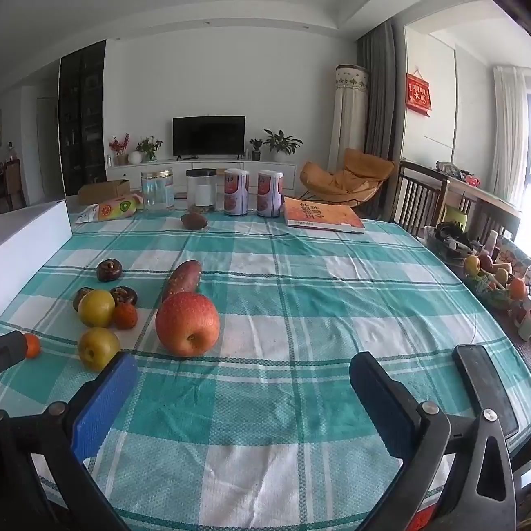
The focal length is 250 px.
Assuming the snack packet @ (121, 207) and the red apple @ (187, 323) were identical in real size, which would cover fewer pixels, the snack packet @ (121, 207) or the red apple? Answer: The snack packet.
A rope from the camera is just long enough to reach the sweet potato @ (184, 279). Would it reach the book too? Answer: No.
If the image were rotated by four quarter turns, would the sweet potato sit on the left or right? Answer: Left.
For a vector drawn from the book to the snack packet @ (121, 207) in image coordinates, does its horizontal component point right or left? Answer: Left.
Treating the image as a 2D array with row 0 at the bottom, is the book in a higher-numbered row than the red apple? Answer: Yes.
Suppose a tracker confused the two and placed the snack packet @ (121, 207) at the book's location. In the image, is its error toward the left or right? Answer: Right.
